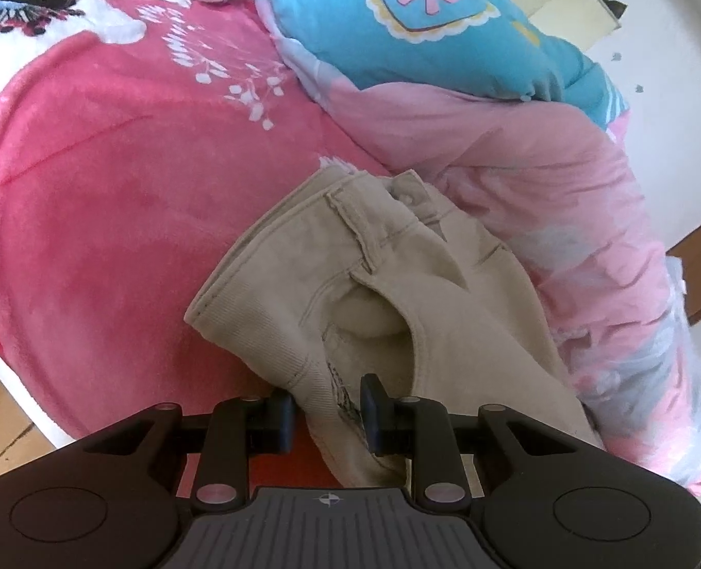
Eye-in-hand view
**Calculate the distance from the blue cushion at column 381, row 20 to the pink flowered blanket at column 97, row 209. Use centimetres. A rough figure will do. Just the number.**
30

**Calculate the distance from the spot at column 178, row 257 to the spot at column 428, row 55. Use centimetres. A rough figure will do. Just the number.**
27

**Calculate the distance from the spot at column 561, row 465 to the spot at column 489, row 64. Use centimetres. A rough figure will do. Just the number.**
31

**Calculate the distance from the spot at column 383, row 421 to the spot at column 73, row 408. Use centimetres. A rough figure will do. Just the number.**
11

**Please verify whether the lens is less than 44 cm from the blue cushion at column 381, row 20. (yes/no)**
Yes.

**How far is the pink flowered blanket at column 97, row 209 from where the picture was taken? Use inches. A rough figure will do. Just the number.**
5

